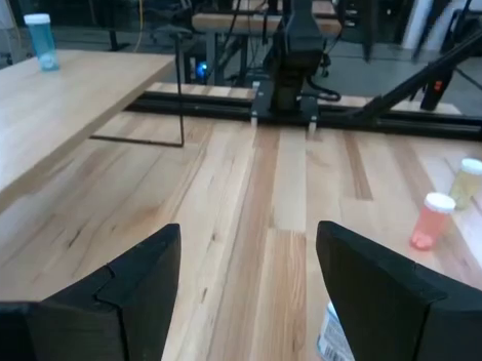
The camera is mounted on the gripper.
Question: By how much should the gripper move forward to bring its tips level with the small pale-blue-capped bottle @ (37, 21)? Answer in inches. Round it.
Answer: 13

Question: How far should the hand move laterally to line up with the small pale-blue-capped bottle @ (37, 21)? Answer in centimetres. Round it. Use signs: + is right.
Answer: -22

